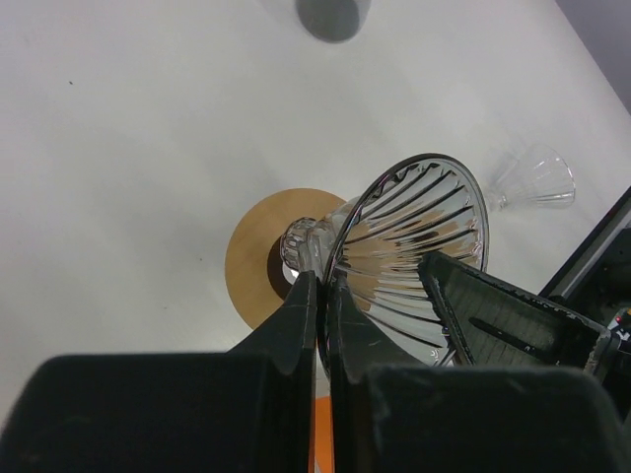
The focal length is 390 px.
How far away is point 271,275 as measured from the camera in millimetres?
279

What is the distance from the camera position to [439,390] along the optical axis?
0.031 m

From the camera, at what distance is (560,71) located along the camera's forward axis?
598mm

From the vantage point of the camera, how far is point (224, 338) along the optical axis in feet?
1.315

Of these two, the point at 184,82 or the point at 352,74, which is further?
the point at 352,74

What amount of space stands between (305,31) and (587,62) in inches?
18.79

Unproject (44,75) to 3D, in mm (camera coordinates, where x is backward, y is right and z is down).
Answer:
(-379, -275, -161)

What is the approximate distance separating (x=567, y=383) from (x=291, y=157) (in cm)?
43.2

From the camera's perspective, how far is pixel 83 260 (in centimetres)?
37.0

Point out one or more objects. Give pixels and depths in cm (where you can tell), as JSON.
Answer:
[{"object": "dripper", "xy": [414, 236], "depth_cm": 19.6}, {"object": "wooden ring", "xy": [251, 261]}]

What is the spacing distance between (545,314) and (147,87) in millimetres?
419

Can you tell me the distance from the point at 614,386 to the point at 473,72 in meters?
0.491

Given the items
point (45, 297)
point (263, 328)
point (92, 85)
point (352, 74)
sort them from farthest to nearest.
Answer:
point (352, 74) → point (92, 85) → point (45, 297) → point (263, 328)

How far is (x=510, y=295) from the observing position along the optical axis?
0.608 ft

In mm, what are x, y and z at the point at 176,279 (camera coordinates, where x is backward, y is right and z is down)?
(-394, -147, 43)

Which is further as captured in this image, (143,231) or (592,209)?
(592,209)

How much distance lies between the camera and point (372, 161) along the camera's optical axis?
478 mm

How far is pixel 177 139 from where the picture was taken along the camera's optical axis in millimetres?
411
